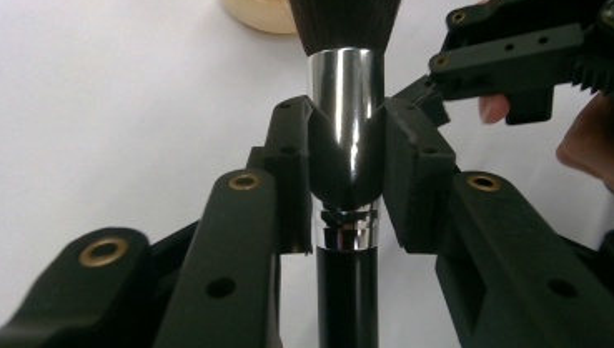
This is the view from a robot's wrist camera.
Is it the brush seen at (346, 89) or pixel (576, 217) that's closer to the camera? The brush seen at (346, 89)
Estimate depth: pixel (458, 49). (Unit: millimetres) 134 millimetres
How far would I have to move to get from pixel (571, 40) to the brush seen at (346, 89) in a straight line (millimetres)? 80 millimetres
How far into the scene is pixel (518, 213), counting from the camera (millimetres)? 66 millimetres
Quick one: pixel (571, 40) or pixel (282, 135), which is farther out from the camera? Pixel (571, 40)
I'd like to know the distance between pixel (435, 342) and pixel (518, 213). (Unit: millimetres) 152 millimetres
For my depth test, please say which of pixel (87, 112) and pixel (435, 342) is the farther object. Pixel (87, 112)
